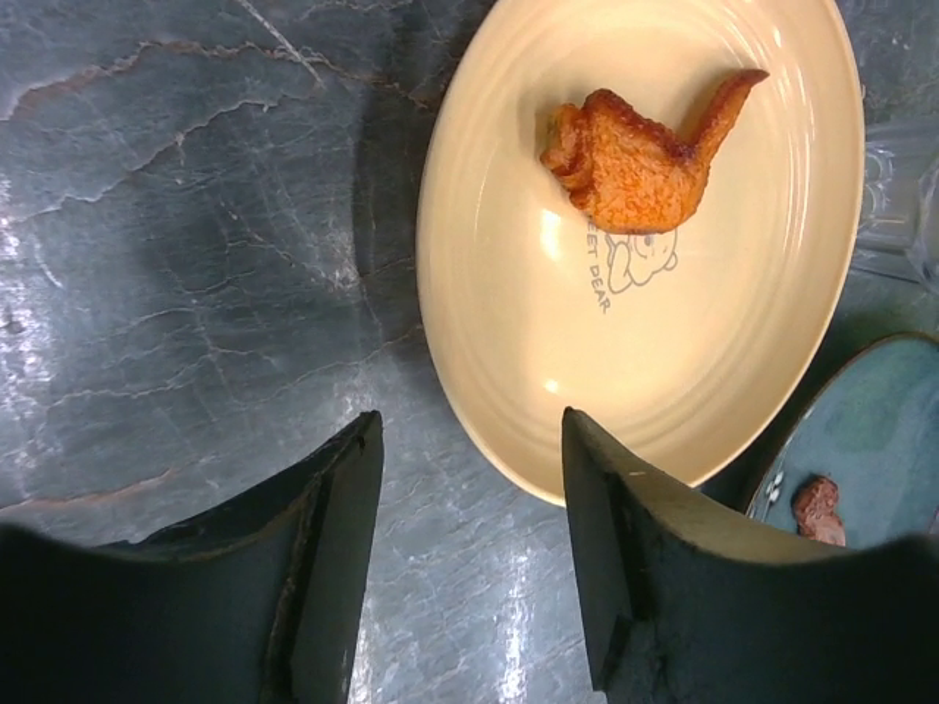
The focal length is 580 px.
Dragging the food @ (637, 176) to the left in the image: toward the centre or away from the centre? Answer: Toward the centre
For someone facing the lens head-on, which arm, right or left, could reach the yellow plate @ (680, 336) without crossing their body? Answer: Left
